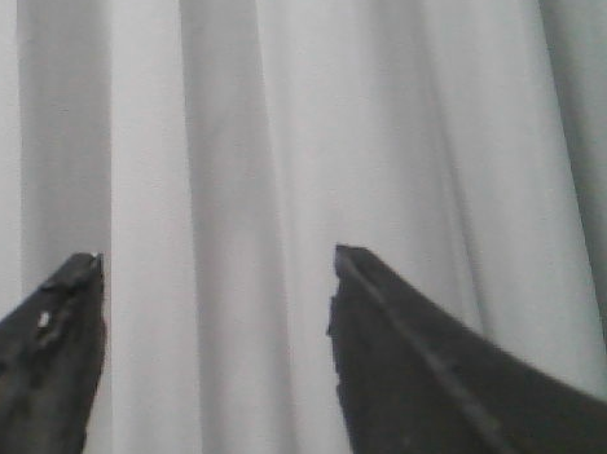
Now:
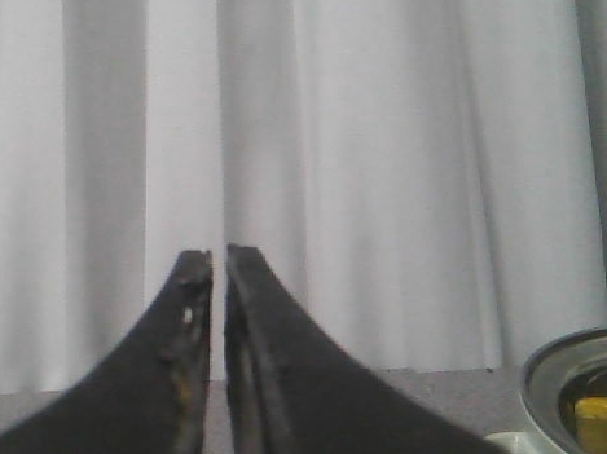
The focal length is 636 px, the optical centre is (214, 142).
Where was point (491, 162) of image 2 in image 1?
[477, 236]
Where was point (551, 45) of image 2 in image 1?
[531, 113]
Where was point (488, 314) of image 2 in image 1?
hidden
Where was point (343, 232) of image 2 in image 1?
[326, 316]
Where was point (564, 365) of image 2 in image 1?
out of view
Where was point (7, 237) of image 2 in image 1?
out of view
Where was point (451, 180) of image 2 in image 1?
[437, 257]
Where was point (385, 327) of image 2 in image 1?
hidden
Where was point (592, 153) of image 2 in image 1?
[581, 224]
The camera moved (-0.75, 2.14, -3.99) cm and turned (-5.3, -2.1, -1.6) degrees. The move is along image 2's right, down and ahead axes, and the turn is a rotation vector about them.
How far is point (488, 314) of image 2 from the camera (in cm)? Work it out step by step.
Match in image 1: hidden, so can't triangulate
Estimated depth ≈ 67.7 cm
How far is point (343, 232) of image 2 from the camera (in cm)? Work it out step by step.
Match in image 1: (326, 316)
Lens distortion: small
Without the rotation = (326, 316) rotated by (5.3, 2.1, 1.6) degrees = (344, 258)
Parallax in y = 258 − 232 = 26 px
Pixels from centre = 258 − 142 = 116 px
Depth = (focal length × move down − pixels from centre × move ahead) ÷ parallax = (636 × 2.14 − 116 × (-3.99)) ÷ 26 = (1361.04 − (-462.84)) ÷ 26 = 1823.88 ÷ 26 = 70.1 cm
